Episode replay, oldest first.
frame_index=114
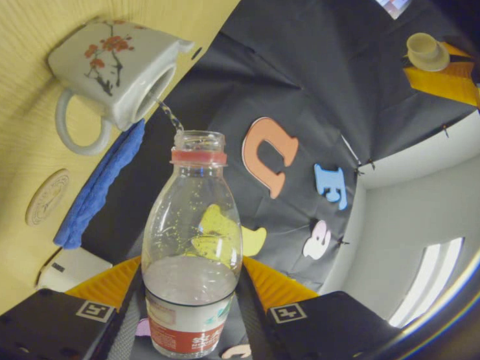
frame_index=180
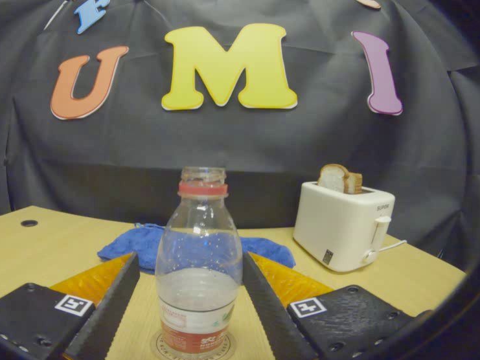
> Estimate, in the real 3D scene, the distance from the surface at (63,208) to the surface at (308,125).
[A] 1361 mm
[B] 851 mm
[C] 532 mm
B
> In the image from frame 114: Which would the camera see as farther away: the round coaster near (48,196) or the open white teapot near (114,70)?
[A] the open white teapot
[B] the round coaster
B
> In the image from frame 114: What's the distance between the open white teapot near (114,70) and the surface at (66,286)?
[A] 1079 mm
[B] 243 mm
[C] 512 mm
C
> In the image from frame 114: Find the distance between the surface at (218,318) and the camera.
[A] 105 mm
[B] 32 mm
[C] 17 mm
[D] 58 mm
A
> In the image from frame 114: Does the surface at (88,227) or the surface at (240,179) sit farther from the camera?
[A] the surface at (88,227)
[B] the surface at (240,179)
B
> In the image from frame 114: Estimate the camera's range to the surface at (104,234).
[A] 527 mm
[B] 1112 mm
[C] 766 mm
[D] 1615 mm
A
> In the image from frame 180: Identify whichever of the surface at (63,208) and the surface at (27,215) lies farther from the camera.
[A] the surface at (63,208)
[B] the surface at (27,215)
A
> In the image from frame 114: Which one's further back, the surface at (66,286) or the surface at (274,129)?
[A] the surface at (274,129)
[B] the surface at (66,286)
A
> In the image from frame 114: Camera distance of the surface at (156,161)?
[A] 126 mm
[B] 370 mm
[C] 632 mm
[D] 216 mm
C
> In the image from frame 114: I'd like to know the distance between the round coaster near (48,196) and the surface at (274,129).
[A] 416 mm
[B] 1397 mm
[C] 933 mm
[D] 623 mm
C
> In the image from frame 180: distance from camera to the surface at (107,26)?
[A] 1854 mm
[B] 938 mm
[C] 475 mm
C
